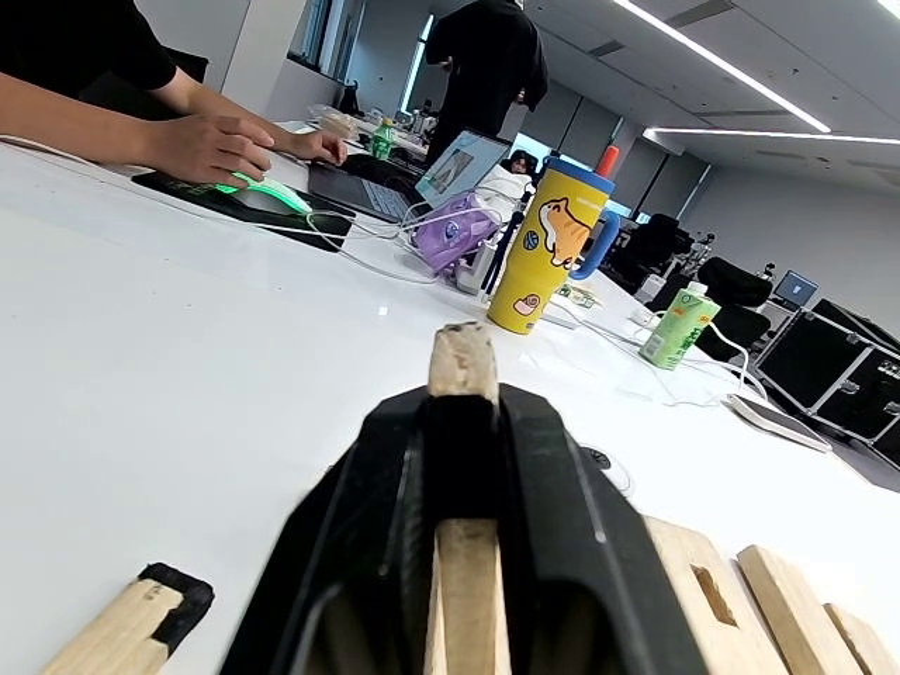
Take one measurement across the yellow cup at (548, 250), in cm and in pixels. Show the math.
Physical size ≈ 7.6 cm
Edges: (517, 234), (572, 262)
Size in the image = √((572 - 517)² + (262 - 234)²) = 62 px
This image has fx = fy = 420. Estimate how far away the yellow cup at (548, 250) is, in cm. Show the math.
Depth = focal length × physical size / size in the image = 420 × 7.6 / 62 = 51.5 cm
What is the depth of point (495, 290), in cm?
60.0
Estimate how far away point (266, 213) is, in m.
0.567
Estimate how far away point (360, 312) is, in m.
0.424
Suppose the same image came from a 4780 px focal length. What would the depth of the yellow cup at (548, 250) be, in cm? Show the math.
Depth = focal length × physical size / size in the image = 4780 × 7.6 / 62 = 585.9 cm
